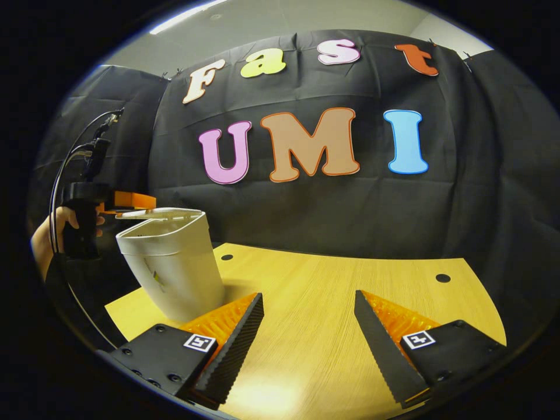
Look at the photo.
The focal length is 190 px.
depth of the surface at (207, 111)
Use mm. 868 millimeters.
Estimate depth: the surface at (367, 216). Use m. 0.680 meters.
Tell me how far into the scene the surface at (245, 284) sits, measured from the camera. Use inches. 21.9 inches.
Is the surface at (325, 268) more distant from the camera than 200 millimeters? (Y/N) Y.
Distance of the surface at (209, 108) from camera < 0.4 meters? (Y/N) N.
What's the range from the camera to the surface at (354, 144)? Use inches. 25.4 inches.
